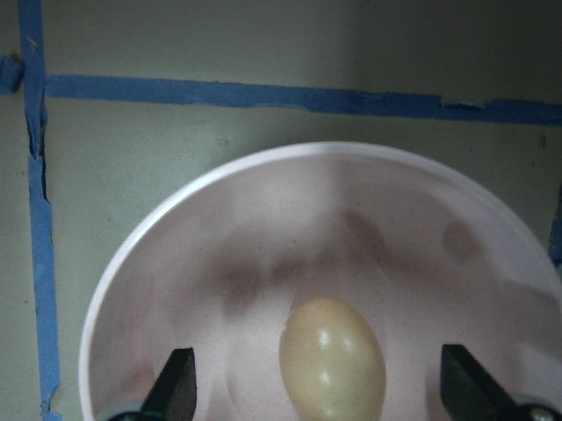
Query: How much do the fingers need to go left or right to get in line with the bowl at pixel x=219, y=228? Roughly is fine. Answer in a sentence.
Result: The arm's lateral step to align the jaws with the bowl at pixel x=219, y=228 is 4 centimeters to the left.
